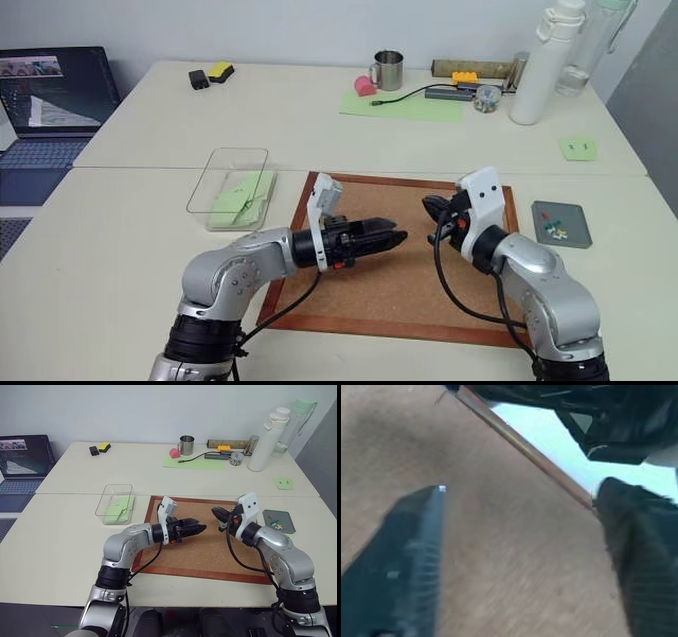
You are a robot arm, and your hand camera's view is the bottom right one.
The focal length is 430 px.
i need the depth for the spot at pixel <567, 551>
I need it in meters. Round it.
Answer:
Roughly 0.26 meters from the viewpoint.
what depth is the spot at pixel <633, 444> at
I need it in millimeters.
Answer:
The spot at pixel <633, 444> sits about 168 millimeters away.
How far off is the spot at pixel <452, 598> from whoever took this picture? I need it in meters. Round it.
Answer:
Depth: 0.18 meters.
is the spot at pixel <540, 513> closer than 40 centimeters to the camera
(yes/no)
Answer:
Yes.
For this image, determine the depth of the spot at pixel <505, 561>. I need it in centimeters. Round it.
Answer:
It's about 22 centimeters away.
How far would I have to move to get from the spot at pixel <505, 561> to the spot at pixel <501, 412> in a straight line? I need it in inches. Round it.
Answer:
7 inches
